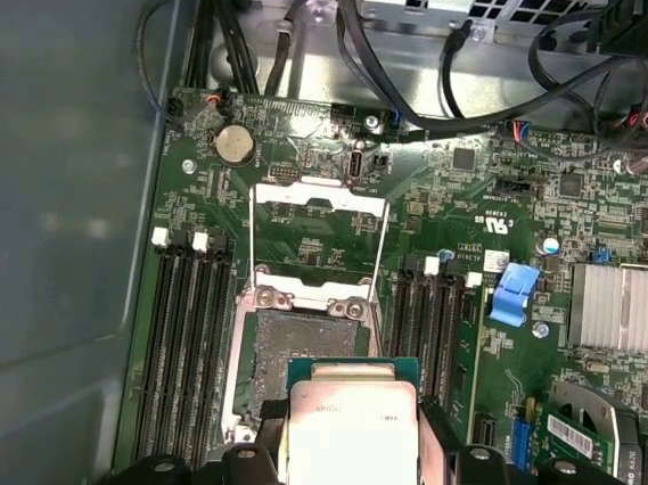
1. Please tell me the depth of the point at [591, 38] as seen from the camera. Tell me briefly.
19.7 cm or so.
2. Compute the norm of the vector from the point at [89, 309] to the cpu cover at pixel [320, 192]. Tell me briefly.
Roughly 12.2 cm in a straight line.
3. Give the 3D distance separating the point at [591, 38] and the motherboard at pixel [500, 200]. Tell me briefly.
Somewhere around 8.5 cm.
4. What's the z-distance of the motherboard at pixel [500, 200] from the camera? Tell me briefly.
Around 23.9 cm.
